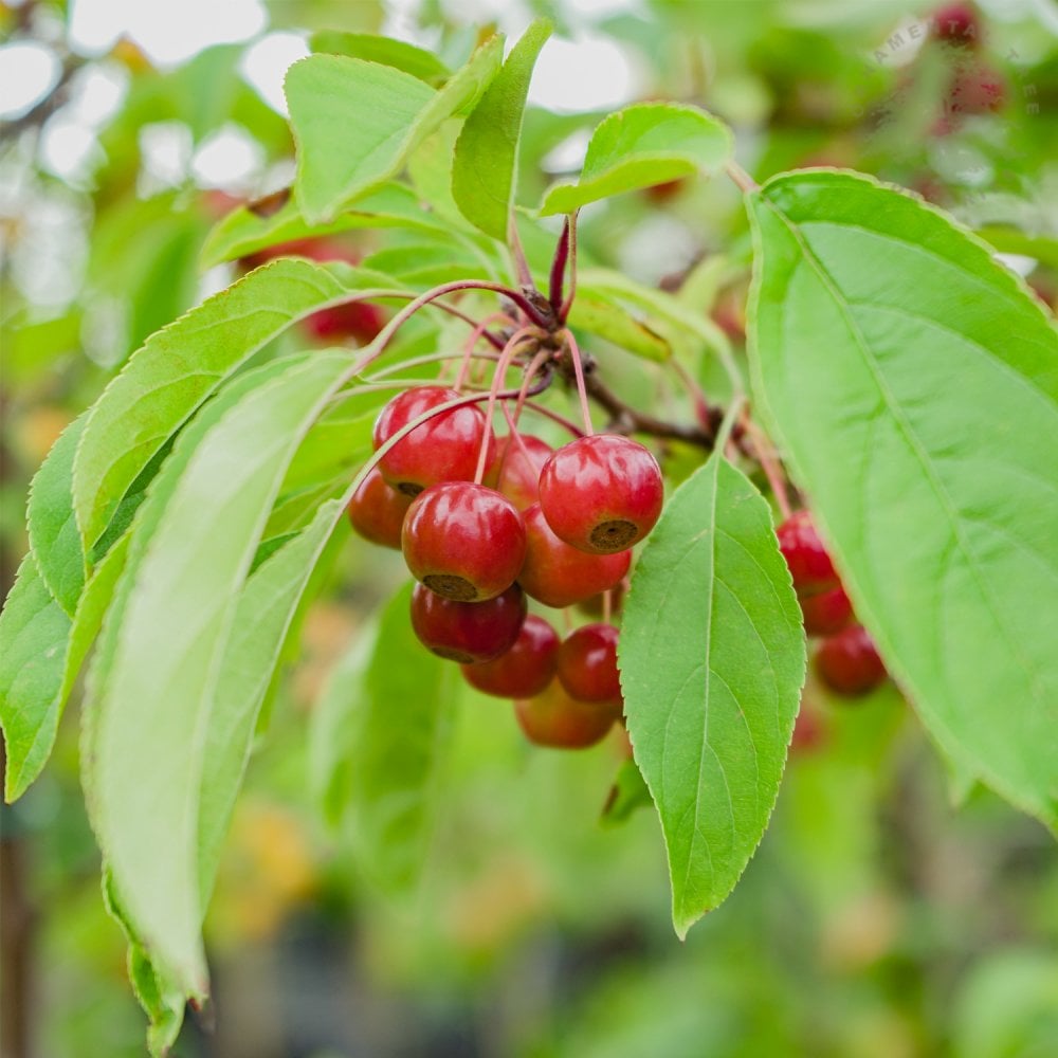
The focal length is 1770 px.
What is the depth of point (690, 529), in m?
0.218
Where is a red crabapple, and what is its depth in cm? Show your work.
Location: (463, 541)
Opposite edges: (408, 508), (517, 572)
Size in pixels = √((517 − 408)² + (572 − 508)²) = 126 px
Physical size ≈ 1.5 cm
Depth = focal length × physical size ÷ size in pixels = 1770 × 1.5 ÷ 126 = 21.1 cm
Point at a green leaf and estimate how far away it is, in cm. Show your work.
Location: (186, 654)
Opposite edges: (139, 940), (276, 368)
Size in pixels = √((276 − 139)² + (940 − 368)²) = 588 px
Physical size ≈ 5.4 cm
Depth = focal length × physical size ÷ size in pixels = 1770 × 5.4 ÷ 588 = 16.3 cm
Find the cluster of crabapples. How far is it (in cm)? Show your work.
Location: (511, 553)
Opposite edges: (422, 388), (606, 731)
Size in pixels = √((606 − 422)² + (731 − 388)²) = 389 px
Physical size ≈ 4.8 cm
Depth = focal length × physical size ÷ size in pixels = 1770 × 4.8 ÷ 389 = 21.8 cm
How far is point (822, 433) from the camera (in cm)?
18.9
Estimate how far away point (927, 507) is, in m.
0.187
